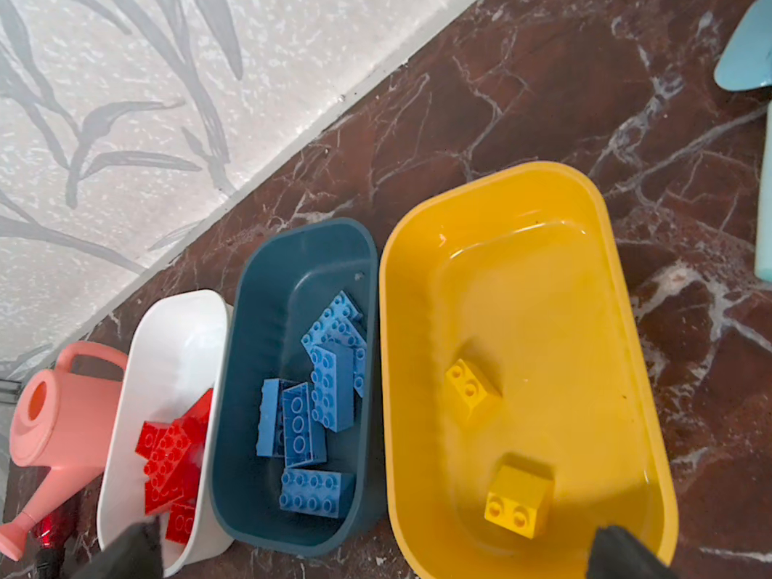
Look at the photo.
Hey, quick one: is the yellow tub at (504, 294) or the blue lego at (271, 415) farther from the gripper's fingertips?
the blue lego
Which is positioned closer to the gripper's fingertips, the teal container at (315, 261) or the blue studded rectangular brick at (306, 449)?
the blue studded rectangular brick
